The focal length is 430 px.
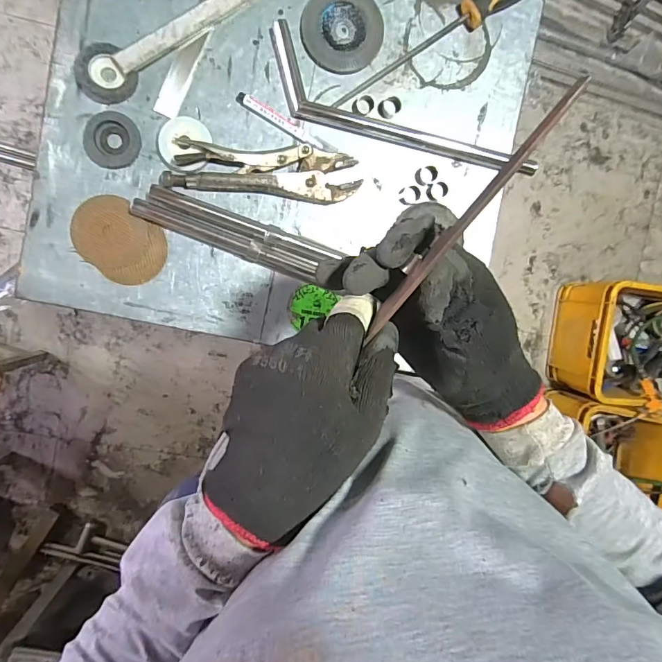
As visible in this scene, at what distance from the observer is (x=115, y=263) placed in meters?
0.50

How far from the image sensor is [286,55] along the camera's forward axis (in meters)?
0.48

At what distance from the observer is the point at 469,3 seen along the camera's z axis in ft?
1.64

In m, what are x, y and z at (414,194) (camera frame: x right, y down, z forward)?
(0.103, -0.169, 0.522)

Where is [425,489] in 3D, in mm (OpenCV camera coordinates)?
(57, 96, 264)

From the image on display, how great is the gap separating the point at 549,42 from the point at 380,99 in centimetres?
135.9

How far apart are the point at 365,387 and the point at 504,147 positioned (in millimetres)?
426

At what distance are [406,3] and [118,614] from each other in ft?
2.18

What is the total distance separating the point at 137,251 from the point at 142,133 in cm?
13.6

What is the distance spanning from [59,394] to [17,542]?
49.3cm

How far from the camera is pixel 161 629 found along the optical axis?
0.27m

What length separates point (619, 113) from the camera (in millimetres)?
1489

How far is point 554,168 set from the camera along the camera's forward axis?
4.876ft

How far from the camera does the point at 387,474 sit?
0.28 meters

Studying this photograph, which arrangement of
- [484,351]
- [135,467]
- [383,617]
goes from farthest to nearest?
[135,467] → [484,351] → [383,617]

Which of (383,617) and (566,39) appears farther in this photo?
(566,39)

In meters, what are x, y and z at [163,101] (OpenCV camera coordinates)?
(-0.194, -0.266, 0.488)

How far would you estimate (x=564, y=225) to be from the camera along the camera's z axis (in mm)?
1492

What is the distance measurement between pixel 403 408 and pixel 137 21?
20.40 inches

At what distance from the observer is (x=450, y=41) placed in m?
0.52

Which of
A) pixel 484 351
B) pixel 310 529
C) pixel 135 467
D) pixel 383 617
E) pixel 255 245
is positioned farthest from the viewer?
pixel 135 467

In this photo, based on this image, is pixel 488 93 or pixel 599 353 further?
pixel 599 353
